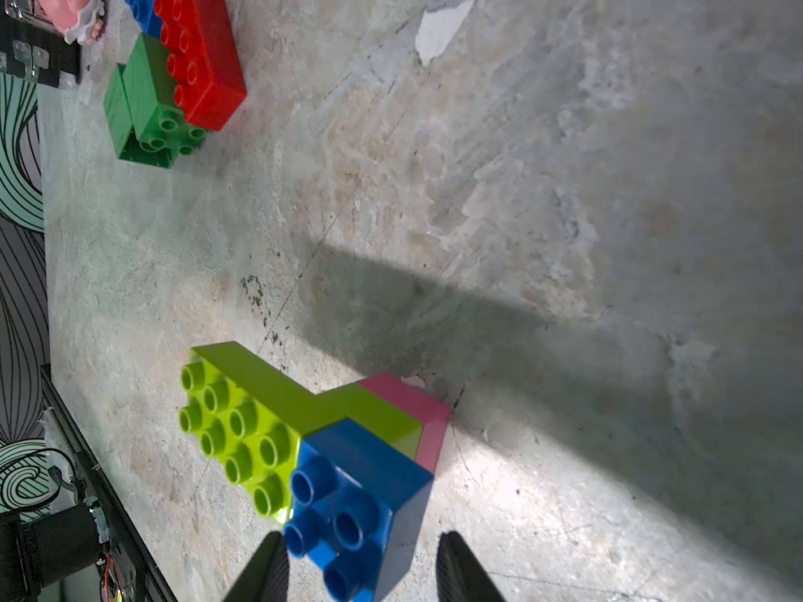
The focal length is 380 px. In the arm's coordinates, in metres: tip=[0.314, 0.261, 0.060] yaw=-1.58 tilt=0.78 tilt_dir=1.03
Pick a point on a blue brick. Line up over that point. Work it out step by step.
Blue brick: pixel (360, 489)
Going straight down, the gripper lands at: (355, 553)
Offset right in the image ≈ 0.006 m
Offset up in the image ≈ 0.019 m
Image right, in the arm's axes = (cos(yaw), sin(yaw)) = (cos(-1.58), sin(-1.58)) = (-0.009, -1.000)
Image up, in the arm's axes = (-sin(yaw), cos(yaw)) = (1.000, -0.009)
Move = offset right × image right + offset up × image up = 0.006 × (-0.009, -1.000) + 0.019 × (1.000, -0.009) = (0.019, -0.006) m
Goal = tip + move = (0.314, 0.261) + (0.019, -0.006) = (0.333, 0.255) m
Distance to move = √(0.019² + (-0.006)²) = 0.01992 m
Lined up to begin with (within 0.02 m)? 0.01992 < 0.02, so yes
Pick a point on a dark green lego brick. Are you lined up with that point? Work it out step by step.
Dark green lego brick: pixel (163, 130)
Going straight down, the gripper lands at: (355, 553)
Offset right in the image ≈ -0.162 m
Offset up in the image ≈ 0.142 m
Image right, in the arm's axes = (cos(yaw), sin(yaw)) = (cos(-1.58), sin(-1.58)) = (-0.009, -1.000)
Image up, in the arm's axes = (-sin(yaw), cos(yaw)) = (1.000, -0.009)
Move = offset right × image right + offset up × image up = -0.162 × (-0.009, -1.000) + 0.142 × (1.000, -0.009) = (0.143, 0.161) m
Goal = tip + move = (0.314, 0.261) + (0.143, 0.161) = (0.457, 0.422) m
Distance to move = √(0.143² + 0.161²) = 0.215 m
Lined up (within 0.02 m)? 0.215 ≥ 0.02, so no
